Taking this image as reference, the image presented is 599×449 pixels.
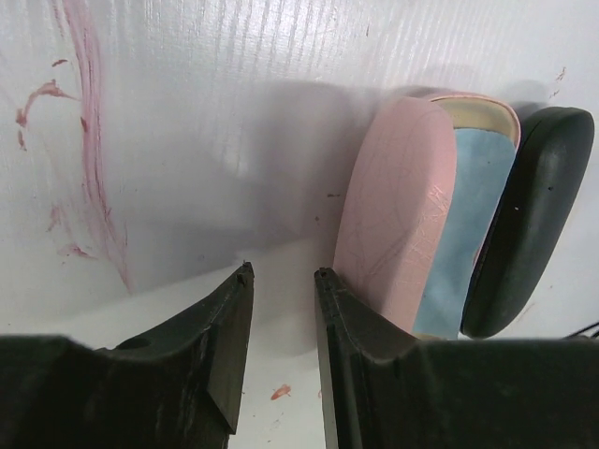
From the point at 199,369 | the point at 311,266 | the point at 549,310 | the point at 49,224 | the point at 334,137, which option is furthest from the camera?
the point at 549,310

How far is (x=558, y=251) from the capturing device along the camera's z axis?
1.065ft

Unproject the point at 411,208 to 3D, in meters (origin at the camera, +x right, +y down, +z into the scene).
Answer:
(0.032, -0.006, 0.108)

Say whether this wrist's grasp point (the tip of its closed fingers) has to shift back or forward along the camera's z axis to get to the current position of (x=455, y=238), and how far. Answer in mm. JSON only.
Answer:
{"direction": "forward", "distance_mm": 34}

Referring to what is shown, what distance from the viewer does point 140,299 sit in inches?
5.62

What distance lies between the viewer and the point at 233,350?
10.4 cm

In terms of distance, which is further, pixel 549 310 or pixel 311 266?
pixel 549 310

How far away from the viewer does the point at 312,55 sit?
0.130 metres

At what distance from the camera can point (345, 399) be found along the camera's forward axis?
0.064m

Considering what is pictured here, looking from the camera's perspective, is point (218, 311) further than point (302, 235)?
No

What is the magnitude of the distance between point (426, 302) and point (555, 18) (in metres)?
0.157

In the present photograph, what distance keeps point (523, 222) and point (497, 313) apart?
7.0 cm

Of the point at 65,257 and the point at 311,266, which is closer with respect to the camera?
the point at 65,257

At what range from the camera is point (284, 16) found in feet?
0.390

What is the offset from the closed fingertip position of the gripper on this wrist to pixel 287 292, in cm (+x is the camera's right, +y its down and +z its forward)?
(-0.1, 1.2, 3.2)

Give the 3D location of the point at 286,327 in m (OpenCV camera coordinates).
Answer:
(-0.008, 0.052, 0.193)

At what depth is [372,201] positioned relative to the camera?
0.123 metres

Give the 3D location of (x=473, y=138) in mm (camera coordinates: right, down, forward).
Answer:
(77, -41, 164)

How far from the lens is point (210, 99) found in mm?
120

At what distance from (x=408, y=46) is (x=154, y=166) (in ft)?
0.359

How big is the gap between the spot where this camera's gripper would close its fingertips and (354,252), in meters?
0.031

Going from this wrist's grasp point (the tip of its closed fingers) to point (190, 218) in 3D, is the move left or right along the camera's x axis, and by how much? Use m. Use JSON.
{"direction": "left", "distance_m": 0.035}

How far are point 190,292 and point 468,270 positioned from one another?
14.1 centimetres

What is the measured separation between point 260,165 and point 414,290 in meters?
0.072

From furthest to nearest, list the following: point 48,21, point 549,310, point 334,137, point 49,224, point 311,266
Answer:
1. point 549,310
2. point 311,266
3. point 334,137
4. point 49,224
5. point 48,21

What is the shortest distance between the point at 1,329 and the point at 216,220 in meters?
0.080

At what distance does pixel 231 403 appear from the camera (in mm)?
103
